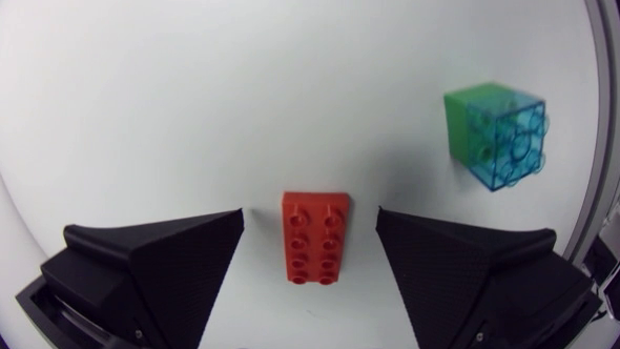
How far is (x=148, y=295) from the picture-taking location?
44 millimetres

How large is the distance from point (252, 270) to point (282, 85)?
0.389 feet

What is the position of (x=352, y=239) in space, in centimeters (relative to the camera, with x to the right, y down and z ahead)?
(2.4, 3.7, 13.0)

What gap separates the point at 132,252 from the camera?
1.61 inches

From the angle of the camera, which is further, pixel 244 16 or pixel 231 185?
pixel 231 185

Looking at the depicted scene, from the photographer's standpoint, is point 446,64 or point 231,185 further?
point 231,185

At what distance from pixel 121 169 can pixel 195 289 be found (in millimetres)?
98

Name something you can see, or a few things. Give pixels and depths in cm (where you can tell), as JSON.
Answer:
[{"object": "red brick", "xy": [316, 235], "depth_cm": 11.6}, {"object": "see-through teal brick", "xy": [499, 135]}]

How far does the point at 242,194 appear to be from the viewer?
11.7cm

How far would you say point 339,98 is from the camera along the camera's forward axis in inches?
3.65

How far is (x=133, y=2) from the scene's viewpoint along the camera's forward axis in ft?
0.225

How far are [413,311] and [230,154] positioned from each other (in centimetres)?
10.3

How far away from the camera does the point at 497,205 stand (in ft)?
0.393

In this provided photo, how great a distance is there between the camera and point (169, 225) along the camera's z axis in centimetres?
6.6

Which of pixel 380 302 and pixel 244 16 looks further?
pixel 380 302

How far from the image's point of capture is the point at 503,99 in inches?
2.65

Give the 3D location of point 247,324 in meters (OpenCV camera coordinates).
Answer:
(-0.061, 0.150, 0.197)

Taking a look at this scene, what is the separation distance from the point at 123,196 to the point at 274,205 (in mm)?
107
